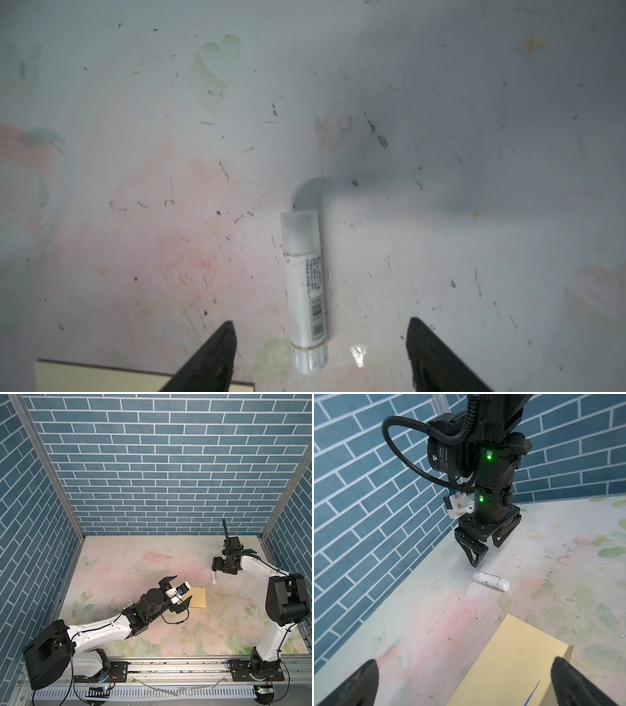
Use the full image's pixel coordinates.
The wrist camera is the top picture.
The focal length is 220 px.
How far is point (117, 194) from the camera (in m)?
0.188
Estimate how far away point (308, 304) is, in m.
0.139
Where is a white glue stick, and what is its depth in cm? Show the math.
Pixel: (305, 282)
Endpoints: (299, 211), (312, 372)
Size in pixels = √((312 − 299)² + (372 − 211)²) = 162 px
True size ≈ 9.7 cm
Distance from the camera = focal length × true size ÷ size in pixels = 220 × 9.7 ÷ 162 = 13.2 cm
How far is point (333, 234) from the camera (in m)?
0.159
